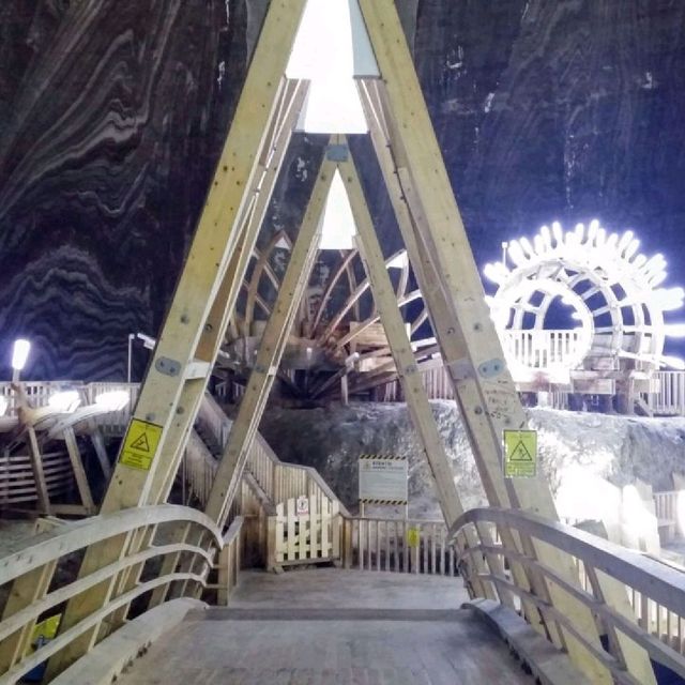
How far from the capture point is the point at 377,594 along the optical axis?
38.5ft

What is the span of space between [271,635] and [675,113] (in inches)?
865

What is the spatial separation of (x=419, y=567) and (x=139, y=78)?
17.5 meters

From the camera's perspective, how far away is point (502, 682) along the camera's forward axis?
12.8 feet

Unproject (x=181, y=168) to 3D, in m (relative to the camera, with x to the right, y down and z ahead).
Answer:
(-5.54, -5.98, 23.53)

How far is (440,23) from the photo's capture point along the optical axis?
73.8ft

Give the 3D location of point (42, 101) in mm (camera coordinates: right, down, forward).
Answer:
(-9070, -7291, 20688)

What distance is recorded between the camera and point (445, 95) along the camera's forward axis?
925 inches

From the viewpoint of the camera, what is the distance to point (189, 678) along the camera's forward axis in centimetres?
399

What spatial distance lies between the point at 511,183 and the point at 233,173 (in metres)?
21.0

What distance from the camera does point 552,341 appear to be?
17.5m

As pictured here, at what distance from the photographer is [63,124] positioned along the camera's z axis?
837 inches

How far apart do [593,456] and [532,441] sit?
12.1 meters

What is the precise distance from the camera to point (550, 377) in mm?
16281

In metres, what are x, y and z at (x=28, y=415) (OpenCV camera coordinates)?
(-6.72, 1.57, 14.64)

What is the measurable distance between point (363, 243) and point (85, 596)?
19.6 feet

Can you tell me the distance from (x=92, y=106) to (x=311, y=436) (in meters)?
12.7

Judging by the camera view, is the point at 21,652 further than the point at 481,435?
No

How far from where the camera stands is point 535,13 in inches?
870

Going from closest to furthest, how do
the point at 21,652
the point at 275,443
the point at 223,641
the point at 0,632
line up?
1. the point at 0,632
2. the point at 21,652
3. the point at 223,641
4. the point at 275,443

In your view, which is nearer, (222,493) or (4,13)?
(222,493)

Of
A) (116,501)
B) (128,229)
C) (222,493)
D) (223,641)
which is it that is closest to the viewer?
(116,501)

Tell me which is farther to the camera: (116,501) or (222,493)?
(222,493)
